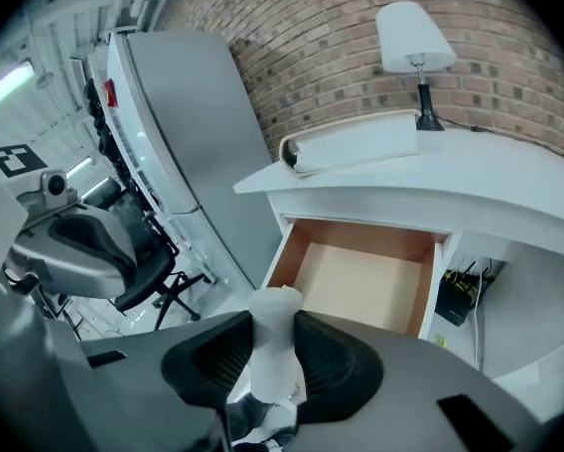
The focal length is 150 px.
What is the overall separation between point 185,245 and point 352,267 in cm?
106.1

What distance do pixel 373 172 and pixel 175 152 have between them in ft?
1.97

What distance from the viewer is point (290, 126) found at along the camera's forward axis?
0.71m

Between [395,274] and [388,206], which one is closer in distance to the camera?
[388,206]

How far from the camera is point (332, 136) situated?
13.1cm

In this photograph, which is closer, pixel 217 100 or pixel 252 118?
pixel 217 100

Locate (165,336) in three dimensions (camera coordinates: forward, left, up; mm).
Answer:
(49, 56, -52)

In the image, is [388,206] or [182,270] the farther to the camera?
[182,270]

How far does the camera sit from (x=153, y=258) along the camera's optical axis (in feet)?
2.73

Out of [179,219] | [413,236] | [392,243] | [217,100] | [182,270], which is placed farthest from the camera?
[182,270]

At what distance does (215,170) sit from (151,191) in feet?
1.88

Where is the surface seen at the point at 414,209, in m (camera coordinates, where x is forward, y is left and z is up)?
(0.150, -0.163, 0.023)

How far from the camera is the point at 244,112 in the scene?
648 millimetres

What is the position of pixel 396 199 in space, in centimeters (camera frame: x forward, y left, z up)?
(15.8, -14.0, 3.5)

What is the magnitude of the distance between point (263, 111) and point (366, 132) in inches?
32.93

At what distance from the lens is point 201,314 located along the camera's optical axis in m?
0.98

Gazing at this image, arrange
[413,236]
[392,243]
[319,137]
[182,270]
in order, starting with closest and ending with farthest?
[319,137] → [413,236] → [392,243] → [182,270]

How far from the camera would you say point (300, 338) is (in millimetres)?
89

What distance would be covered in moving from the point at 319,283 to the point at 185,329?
0.32m

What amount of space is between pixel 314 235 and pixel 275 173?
0.19 m

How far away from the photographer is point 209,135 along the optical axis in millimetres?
529

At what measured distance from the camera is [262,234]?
0.83 metres

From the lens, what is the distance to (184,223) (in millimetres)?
678
